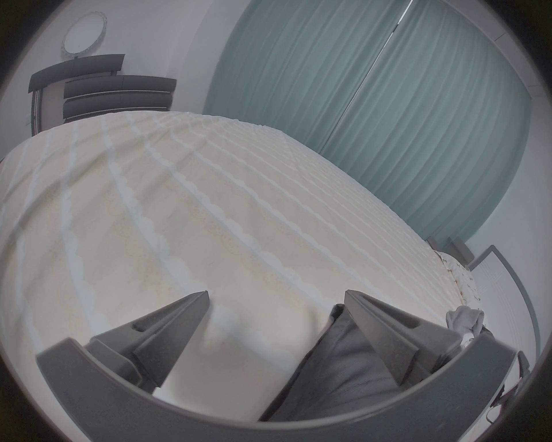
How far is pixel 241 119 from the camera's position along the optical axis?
1.439 m

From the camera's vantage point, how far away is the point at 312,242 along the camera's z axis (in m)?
0.212

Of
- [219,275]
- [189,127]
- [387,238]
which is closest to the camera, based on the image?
[219,275]

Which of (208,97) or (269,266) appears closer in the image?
(269,266)

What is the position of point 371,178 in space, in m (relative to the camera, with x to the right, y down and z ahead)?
(0.819, -0.354, 1.110)

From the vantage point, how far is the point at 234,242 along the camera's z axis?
0.154m

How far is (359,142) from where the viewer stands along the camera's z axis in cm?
104.0

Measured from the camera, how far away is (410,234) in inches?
25.16

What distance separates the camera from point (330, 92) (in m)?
0.960

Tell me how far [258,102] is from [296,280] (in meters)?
1.701

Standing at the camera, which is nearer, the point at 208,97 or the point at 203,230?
the point at 203,230

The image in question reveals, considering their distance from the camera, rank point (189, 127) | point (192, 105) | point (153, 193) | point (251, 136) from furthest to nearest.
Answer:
1. point (192, 105)
2. point (251, 136)
3. point (189, 127)
4. point (153, 193)

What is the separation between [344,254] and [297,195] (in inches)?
5.83

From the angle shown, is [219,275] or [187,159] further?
[187,159]

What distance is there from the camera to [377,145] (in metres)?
0.980

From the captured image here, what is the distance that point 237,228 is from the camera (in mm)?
169

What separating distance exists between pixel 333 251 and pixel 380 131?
1273 mm

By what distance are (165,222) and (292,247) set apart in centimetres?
14.7

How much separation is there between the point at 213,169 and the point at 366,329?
27.4cm

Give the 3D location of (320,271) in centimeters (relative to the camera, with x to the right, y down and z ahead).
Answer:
(5.6, 6.4, 17.6)

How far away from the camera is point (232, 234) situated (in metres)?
0.160

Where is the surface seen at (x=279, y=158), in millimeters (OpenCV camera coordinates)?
(12, -188, 437)

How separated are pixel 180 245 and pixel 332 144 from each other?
1.362m
